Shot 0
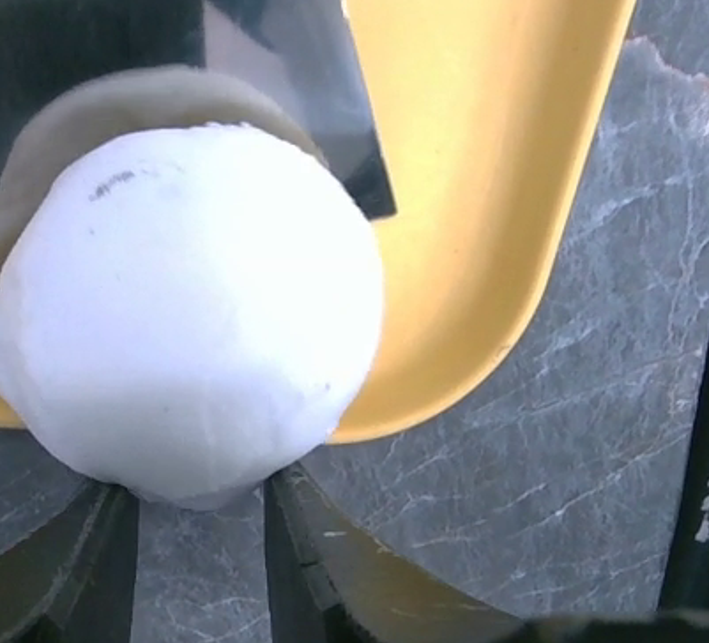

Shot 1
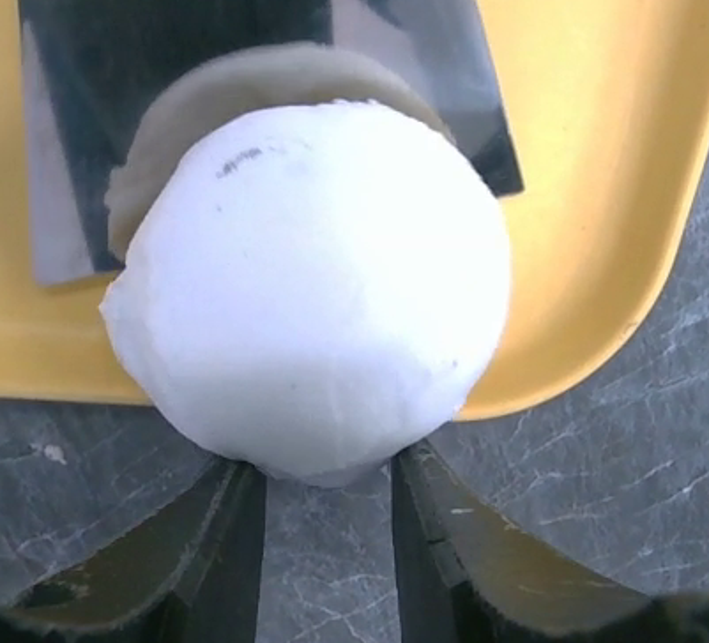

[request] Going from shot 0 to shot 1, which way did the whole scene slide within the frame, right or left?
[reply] Right.
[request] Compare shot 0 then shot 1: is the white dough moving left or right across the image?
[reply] Right.
